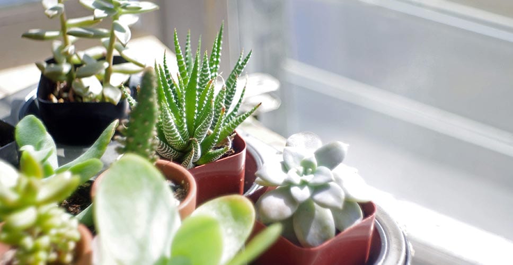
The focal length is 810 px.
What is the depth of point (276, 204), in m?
0.481
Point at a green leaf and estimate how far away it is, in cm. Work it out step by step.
Pixel: (192, 97)
Endpoints: (189, 134), (196, 54)
Size in pixels = sqrt((196 - 189)**2 + (134 - 54)**2) = 80 px
Physical size ~ 5.5 cm
Depth = focal length * physical size / size in pixels = 810 * 5.5 / 80 = 55.7 cm
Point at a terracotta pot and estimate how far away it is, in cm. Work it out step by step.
Pixel: (174, 177)
Endpoints: (100, 174), (196, 188)
Size in pixels = sqrt((196 - 100)**2 + (188 - 174)**2) = 97 px
Physical size ~ 6.0 cm
Depth = focal length * physical size / size in pixels = 810 * 6.0 / 97 = 50.1 cm
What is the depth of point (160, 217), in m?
0.421
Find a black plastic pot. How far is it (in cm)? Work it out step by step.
Pixel: (77, 115)
Endpoints: (39, 113), (126, 116)
Size in pixels = sqrt((126 - 39)**2 + (116 - 113)**2) = 87 px
Physical size ~ 7.0 cm
Depth = focal length * physical size / size in pixels = 810 * 7.0 / 87 = 65.2 cm
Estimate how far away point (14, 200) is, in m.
0.380
